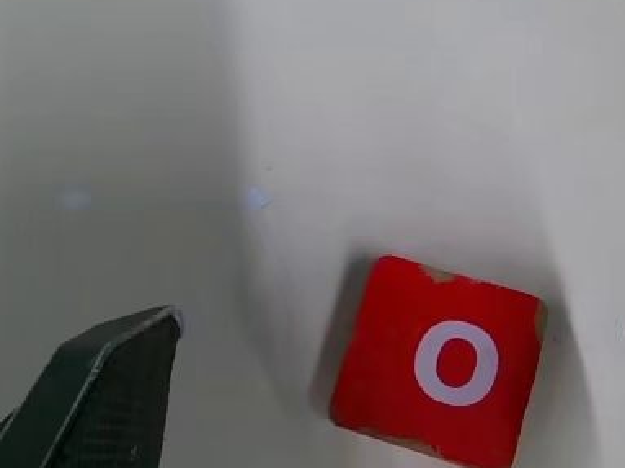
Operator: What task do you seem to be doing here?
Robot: I seem to be approaching a red lettered block, probably to pick it up.
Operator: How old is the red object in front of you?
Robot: I can't tell its age.
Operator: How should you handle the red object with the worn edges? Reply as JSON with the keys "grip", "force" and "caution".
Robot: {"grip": "close on two opposite flat sides, lined up with its tilt", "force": "gentle but firm", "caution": "avoid scraping the chipped paint"}
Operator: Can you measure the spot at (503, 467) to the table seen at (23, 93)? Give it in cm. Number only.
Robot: 11.6
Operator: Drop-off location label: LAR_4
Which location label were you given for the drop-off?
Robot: The drop-off location label is LAR_4.
